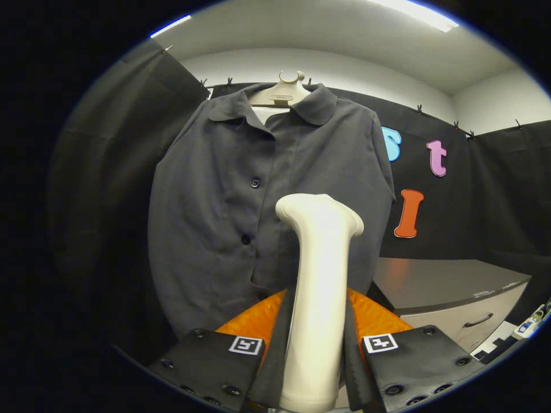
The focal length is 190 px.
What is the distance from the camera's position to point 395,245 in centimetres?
90.6

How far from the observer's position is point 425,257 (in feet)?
2.851

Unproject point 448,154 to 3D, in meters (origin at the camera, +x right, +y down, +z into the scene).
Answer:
(1.192, -0.461, 0.864)

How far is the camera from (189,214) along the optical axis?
12.31 inches

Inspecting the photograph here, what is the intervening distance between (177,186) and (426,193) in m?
1.238

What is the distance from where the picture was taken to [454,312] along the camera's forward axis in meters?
0.154

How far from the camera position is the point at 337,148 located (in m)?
0.311

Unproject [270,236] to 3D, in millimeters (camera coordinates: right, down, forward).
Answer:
(-9, 54, 292)

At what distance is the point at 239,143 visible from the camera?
12.68 inches

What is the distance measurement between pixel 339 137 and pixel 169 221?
36.0 cm

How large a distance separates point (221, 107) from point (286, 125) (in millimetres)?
163

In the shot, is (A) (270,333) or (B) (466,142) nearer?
(A) (270,333)

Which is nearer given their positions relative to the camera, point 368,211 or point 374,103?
point 368,211

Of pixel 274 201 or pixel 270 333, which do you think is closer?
pixel 270 333

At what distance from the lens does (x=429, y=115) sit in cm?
90.9

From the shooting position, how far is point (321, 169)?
0.306 metres

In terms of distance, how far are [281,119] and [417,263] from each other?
554mm

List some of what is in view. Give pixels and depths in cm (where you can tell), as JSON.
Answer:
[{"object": "pale hanger", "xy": [282, 92]}, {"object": "white garment steamer", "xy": [319, 269], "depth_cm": 11.2}, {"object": "dark grey buttoned shirt", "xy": [218, 189], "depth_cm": 31.8}, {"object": "grey cabinet", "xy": [460, 299], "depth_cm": 15.6}]
